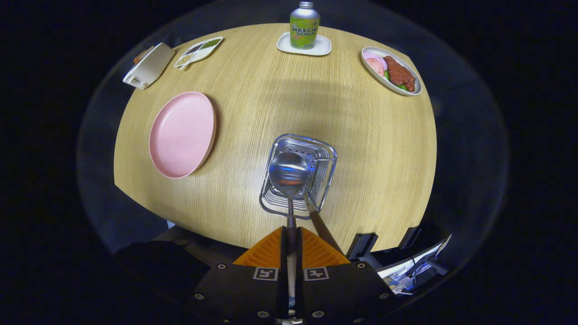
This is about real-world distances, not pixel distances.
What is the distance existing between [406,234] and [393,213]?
11.7 centimetres

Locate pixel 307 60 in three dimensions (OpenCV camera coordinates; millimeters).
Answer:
(33, -277, 245)

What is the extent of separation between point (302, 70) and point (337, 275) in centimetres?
36.0

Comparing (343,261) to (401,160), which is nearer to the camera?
(343,261)

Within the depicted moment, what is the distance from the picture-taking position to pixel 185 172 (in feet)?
0.822

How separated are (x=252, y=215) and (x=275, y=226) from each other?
0.175 feet

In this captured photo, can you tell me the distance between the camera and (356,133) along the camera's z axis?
0.259 meters

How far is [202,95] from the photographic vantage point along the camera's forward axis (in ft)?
0.715

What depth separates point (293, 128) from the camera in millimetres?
261

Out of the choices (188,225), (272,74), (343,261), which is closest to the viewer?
(343,261)

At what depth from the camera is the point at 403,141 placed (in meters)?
0.257

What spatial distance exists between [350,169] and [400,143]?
0.466ft

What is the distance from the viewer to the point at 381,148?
0.261 metres

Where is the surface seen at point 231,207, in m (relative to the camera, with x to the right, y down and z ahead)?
(-0.125, 0.091, 0.276)

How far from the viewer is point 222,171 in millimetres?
269

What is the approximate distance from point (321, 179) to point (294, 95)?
0.635 ft

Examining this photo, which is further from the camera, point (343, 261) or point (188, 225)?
point (188, 225)

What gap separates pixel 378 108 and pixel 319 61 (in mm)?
179

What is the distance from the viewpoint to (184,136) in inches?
9.88

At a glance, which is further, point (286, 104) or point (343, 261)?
point (286, 104)

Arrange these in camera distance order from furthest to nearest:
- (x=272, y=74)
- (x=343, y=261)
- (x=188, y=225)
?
(x=188, y=225) → (x=272, y=74) → (x=343, y=261)

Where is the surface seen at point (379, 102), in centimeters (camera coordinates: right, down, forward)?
(18.8, -16.5, 24.9)

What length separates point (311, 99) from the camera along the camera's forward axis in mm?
254
